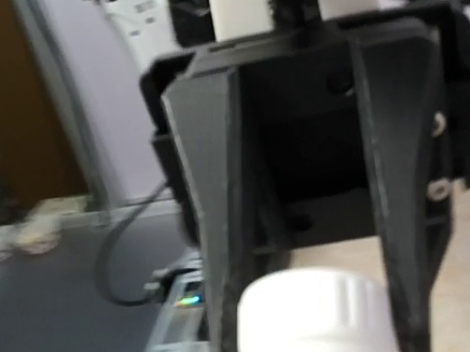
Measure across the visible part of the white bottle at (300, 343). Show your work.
True size ≈ 2.7 cm
Endpoints: (238, 343), (395, 343)
Apparent size = 395 − 238 = 157 px
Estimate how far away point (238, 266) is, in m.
0.11
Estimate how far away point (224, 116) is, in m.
0.13
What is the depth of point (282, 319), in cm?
8.9
